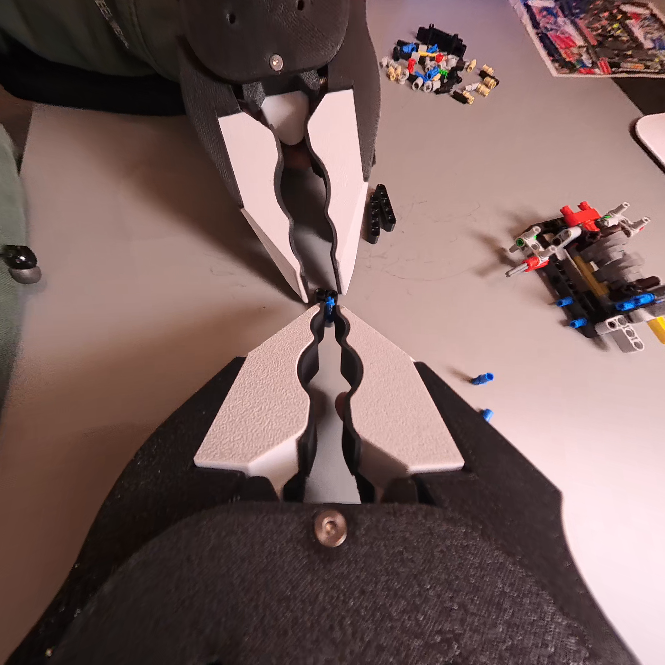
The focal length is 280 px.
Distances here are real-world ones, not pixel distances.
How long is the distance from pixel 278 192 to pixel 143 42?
16.6 cm

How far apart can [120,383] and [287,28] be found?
19.5 cm

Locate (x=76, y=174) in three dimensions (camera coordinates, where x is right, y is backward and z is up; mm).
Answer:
(-192, -209, 118)

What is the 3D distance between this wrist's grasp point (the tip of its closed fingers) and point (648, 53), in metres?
0.505

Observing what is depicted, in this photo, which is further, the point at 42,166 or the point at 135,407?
the point at 42,166

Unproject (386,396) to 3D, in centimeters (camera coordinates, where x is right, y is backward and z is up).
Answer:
(1.6, -8.1, -1.9)

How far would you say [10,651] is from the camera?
11.7 cm

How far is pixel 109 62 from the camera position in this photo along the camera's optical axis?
0.702 feet

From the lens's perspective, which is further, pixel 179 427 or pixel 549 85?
pixel 549 85

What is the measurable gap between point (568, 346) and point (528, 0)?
0.457 metres

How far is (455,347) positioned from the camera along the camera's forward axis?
179 mm

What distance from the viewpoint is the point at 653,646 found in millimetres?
132

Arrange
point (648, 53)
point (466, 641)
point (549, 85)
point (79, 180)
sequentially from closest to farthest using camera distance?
1. point (466, 641)
2. point (79, 180)
3. point (549, 85)
4. point (648, 53)

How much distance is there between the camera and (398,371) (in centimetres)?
9.1

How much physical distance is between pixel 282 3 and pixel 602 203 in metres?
0.272

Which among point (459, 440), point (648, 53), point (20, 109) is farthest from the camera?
point (648, 53)

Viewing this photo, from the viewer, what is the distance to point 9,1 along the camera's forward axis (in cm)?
18.9

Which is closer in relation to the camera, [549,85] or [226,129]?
[226,129]

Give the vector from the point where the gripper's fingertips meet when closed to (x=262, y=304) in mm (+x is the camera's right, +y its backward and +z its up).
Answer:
(-45, -29, 4)

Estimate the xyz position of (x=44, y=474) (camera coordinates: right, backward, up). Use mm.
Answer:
(-146, -141, -72)

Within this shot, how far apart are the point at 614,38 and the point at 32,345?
0.641 metres

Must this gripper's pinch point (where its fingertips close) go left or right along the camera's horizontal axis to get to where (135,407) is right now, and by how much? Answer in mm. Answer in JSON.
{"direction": "left", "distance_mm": 109}

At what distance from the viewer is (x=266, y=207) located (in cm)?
14.9

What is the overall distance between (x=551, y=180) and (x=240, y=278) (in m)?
0.271

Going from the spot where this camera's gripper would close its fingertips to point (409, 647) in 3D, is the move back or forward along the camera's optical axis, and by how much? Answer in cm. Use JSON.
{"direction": "back", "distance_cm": 11.5}

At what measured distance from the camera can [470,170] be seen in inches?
9.33

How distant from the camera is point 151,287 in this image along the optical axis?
18.1 cm
